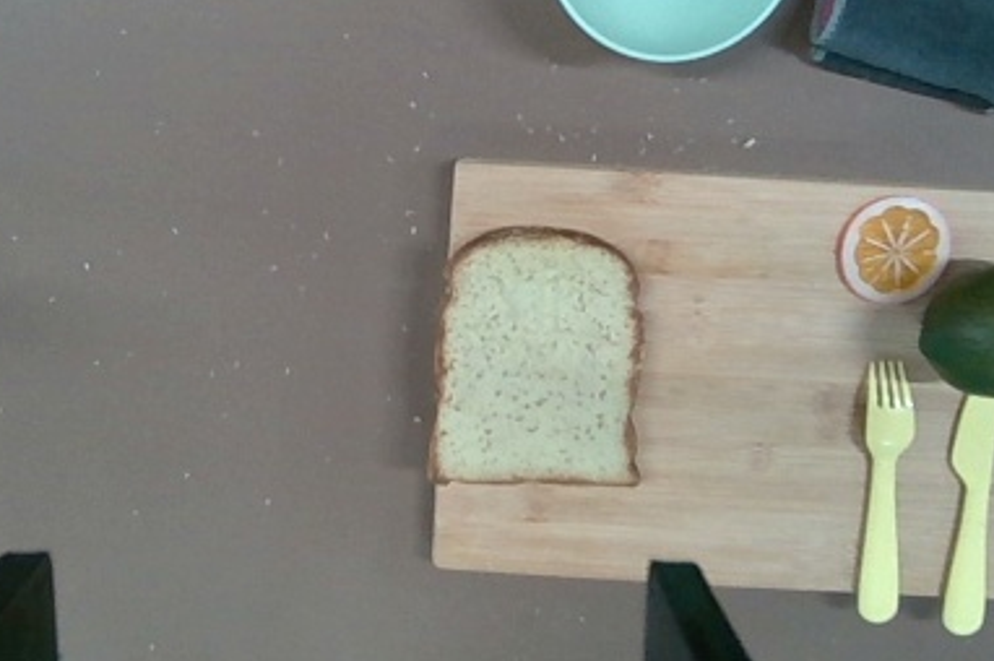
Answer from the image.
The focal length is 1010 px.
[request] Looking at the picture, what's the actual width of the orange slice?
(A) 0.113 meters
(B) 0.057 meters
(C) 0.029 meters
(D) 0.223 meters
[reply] (B) 0.057 meters
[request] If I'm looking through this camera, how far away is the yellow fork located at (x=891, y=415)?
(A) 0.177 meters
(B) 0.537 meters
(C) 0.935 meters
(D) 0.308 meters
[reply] (B) 0.537 meters
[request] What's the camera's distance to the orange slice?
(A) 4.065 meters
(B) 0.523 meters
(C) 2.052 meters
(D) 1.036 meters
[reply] (B) 0.523 meters
